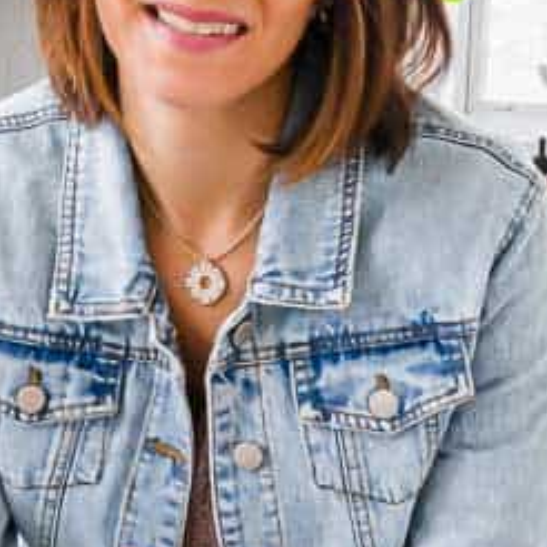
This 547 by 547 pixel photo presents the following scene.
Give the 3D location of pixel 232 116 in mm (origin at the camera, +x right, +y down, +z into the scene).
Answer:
(-33, -124, 1468)

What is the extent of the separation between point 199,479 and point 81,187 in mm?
242

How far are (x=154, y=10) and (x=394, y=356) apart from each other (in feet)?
1.01

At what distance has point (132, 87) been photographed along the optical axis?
1.47 meters

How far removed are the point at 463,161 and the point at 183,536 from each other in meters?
0.36

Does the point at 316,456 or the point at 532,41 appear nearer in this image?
the point at 316,456

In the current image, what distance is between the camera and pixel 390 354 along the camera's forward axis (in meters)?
1.37

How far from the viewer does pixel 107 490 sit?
1401mm

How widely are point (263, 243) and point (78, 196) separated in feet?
0.50

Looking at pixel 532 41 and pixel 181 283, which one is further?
pixel 532 41

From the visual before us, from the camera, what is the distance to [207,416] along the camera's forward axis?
54.4 inches

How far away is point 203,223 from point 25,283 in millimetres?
164

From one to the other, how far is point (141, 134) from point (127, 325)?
17cm

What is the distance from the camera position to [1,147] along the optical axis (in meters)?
1.44

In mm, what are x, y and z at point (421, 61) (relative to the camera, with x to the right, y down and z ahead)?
(118, -170, 1494)

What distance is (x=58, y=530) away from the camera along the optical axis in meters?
1.42

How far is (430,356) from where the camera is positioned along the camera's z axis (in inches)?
53.8

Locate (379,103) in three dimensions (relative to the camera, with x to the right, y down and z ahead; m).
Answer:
(0.08, -0.13, 1.44)

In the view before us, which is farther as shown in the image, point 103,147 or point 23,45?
point 23,45

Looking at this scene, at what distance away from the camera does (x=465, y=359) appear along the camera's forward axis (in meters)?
1.37

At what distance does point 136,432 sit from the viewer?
1.39m
